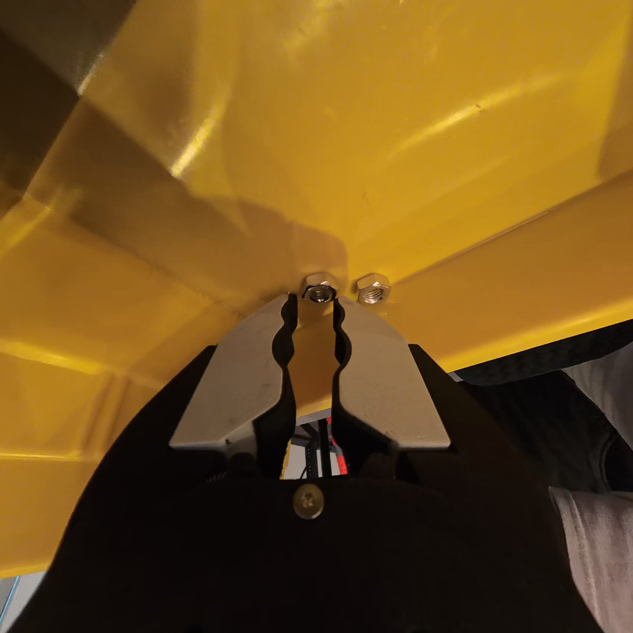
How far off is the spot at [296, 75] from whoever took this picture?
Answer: 7.1 cm
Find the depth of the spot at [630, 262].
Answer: 9.4 cm
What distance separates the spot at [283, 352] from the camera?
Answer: 10.0 cm
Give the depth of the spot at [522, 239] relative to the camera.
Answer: 11.7 cm
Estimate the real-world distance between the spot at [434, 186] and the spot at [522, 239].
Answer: 5.2 cm
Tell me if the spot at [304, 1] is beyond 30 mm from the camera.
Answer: yes
